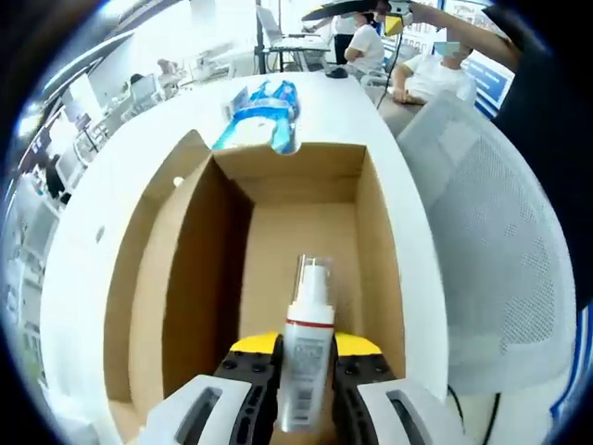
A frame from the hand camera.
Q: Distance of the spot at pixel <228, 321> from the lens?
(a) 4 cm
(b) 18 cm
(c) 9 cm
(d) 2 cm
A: b
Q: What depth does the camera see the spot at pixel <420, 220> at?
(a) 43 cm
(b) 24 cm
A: b
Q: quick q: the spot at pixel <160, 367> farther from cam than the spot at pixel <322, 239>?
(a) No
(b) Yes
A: a
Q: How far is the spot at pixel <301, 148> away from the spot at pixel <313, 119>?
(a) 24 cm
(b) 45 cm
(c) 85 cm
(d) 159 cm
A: a
